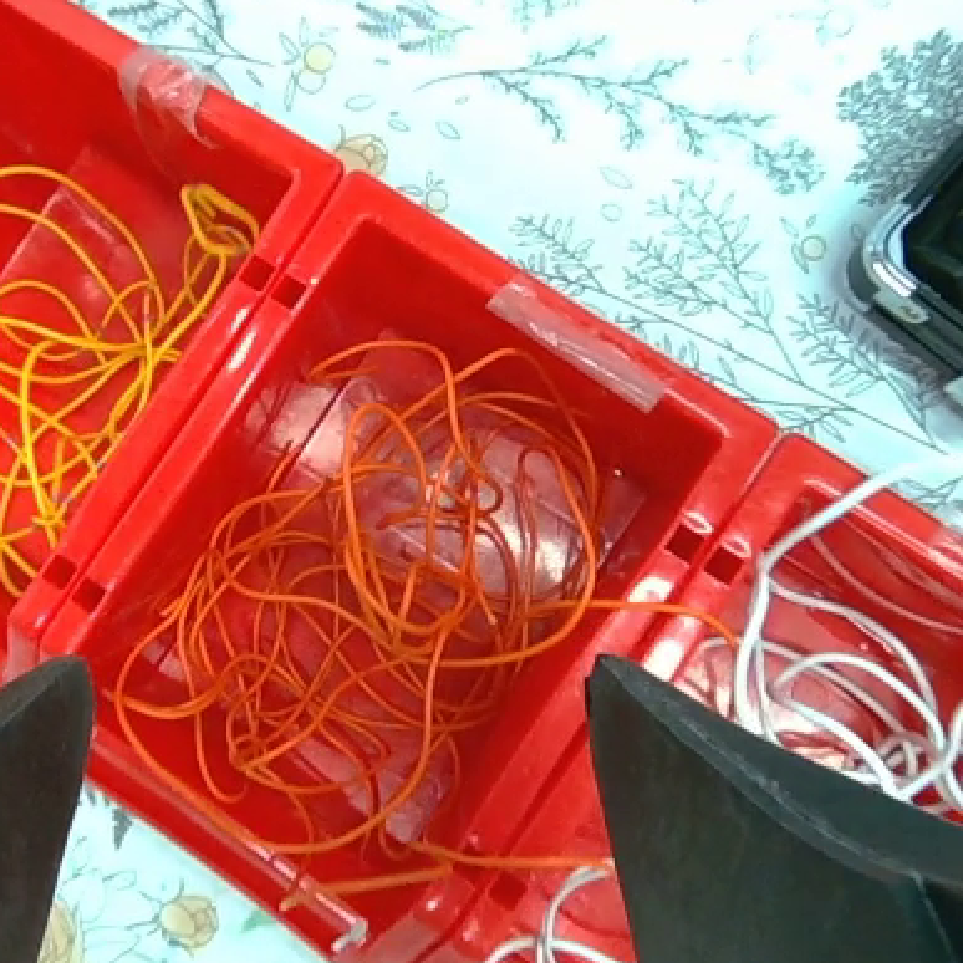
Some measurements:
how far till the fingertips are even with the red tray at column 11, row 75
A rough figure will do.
20 centimetres

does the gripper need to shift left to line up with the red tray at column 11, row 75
yes

